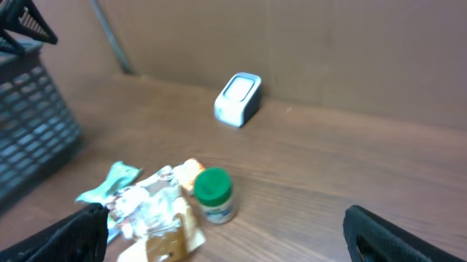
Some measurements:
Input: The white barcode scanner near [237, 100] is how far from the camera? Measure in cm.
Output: roughly 60.2 cm
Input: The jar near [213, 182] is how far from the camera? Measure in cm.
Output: roughly 39.9 cm
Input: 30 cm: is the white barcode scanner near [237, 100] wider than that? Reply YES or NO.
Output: NO
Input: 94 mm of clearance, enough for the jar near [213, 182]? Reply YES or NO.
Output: YES
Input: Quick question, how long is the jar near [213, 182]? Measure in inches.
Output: roughly 3.9 in
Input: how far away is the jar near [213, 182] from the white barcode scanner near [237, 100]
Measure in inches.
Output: roughly 10.4 in
